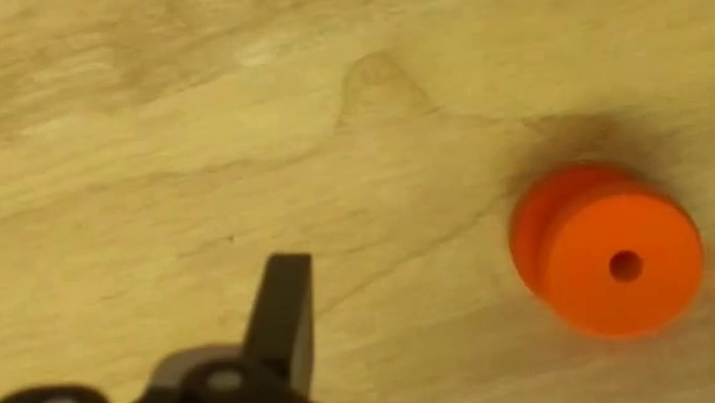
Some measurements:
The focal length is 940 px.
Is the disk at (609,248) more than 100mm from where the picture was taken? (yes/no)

Yes

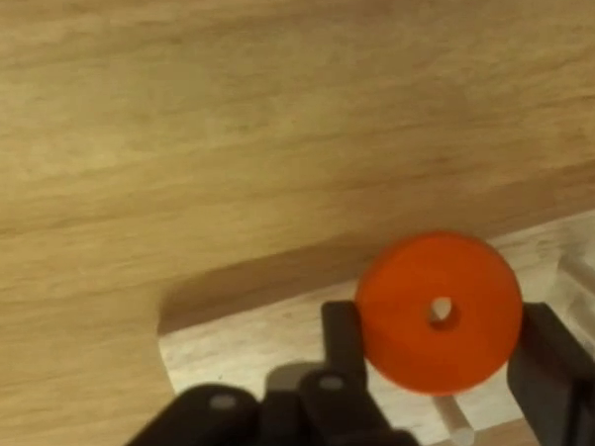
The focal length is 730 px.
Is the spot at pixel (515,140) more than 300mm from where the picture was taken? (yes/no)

No

